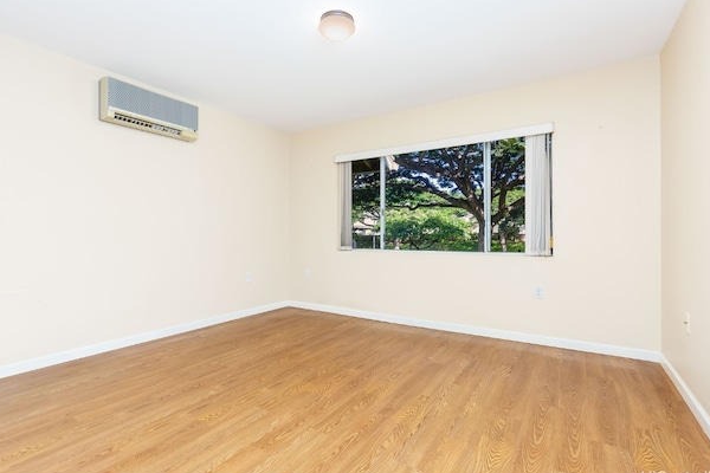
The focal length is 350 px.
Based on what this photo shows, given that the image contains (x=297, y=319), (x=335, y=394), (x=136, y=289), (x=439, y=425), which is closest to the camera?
(x=439, y=425)

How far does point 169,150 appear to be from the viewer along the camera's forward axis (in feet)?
11.9

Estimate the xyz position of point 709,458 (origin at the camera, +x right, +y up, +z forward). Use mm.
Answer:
(1605, -1003, 1565)

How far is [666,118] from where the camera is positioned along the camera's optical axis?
8.48ft

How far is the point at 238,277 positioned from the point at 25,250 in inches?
80.3

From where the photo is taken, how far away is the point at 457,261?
3.73 metres

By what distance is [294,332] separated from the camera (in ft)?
12.2

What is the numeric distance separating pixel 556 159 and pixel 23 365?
4.69 m

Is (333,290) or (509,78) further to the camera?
(333,290)

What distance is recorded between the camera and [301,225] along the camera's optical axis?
497cm

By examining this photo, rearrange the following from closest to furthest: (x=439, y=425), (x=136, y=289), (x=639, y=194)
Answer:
(x=439, y=425)
(x=639, y=194)
(x=136, y=289)

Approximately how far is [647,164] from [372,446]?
3.02m

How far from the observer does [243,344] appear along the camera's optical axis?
332 centimetres

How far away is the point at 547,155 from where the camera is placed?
3.23 m

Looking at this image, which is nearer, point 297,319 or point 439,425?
point 439,425

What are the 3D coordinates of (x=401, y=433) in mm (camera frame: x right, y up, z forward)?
(244, -1021, 1814)

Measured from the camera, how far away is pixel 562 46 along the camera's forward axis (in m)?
2.65

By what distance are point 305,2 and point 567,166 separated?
2.58 meters

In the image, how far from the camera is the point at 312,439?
1765mm

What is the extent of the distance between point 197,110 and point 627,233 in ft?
14.0

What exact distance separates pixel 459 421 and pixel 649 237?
89.0 inches

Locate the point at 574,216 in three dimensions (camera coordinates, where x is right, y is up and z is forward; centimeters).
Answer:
(198, 18, 309)

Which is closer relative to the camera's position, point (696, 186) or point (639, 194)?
point (696, 186)
